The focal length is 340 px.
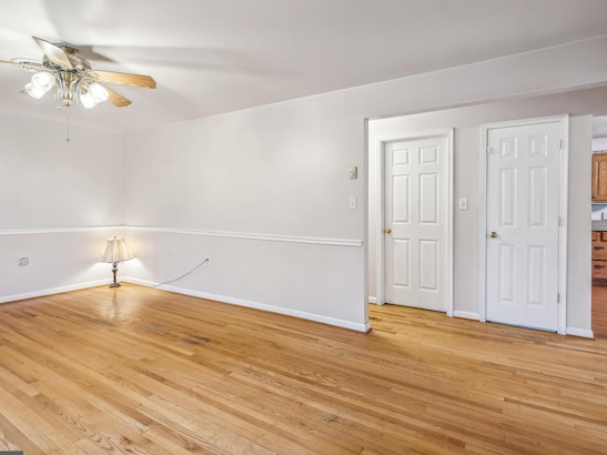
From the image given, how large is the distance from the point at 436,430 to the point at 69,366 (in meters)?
2.51

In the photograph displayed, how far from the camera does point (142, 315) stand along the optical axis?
3.64 metres

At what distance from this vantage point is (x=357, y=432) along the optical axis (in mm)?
1837

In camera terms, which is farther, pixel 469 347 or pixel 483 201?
pixel 483 201

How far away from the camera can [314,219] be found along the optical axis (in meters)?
3.47

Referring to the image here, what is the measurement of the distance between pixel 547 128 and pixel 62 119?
5629 mm

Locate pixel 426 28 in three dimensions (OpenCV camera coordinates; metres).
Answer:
(0.77, -1.26, 2.10)

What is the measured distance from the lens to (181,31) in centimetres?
208

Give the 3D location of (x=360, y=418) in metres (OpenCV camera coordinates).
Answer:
(0.31, 1.07, 1.95)

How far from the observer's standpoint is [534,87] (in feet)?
8.01

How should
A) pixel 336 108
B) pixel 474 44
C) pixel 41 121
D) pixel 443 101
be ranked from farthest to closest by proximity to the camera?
pixel 41 121 > pixel 336 108 > pixel 443 101 > pixel 474 44

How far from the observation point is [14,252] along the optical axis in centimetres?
410

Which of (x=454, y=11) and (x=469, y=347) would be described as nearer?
(x=454, y=11)

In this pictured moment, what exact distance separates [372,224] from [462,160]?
121 centimetres

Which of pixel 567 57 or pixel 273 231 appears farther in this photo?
pixel 273 231

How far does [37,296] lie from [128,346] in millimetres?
2449

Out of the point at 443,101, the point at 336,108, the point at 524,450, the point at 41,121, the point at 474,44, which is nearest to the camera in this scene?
the point at 524,450

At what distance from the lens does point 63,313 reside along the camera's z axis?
369cm

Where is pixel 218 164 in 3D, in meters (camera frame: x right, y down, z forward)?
(-1.07, -0.79, 4.12)

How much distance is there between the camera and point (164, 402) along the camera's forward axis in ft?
6.77

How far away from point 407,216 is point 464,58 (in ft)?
6.08

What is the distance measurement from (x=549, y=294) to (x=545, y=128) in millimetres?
1561

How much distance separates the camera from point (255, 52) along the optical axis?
2403 mm
